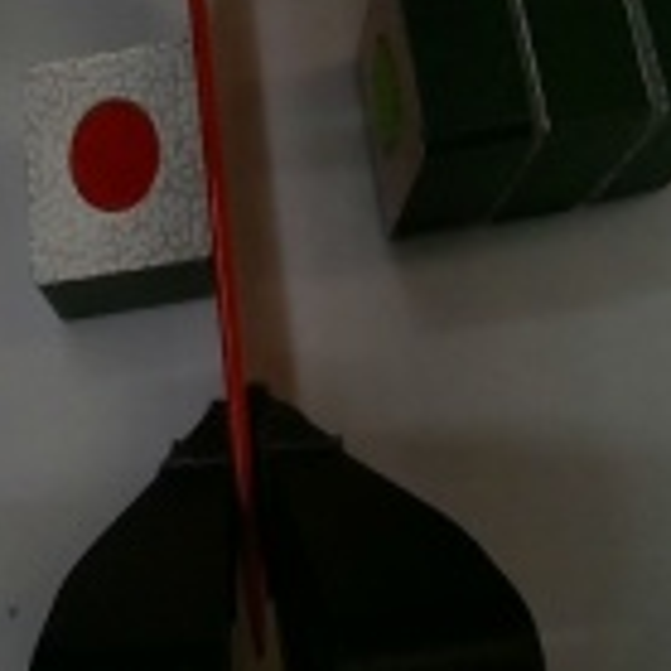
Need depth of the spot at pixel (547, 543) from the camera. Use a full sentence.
The distance from the camera to the spot at pixel (547, 543) is 6.2 in.
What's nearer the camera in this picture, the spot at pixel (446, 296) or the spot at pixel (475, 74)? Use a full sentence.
Between the spot at pixel (446, 296) and the spot at pixel (475, 74), the one that comes first in depth is the spot at pixel (475, 74).
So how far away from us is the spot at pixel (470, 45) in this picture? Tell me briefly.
The spot at pixel (470, 45) sits 5.2 in from the camera.
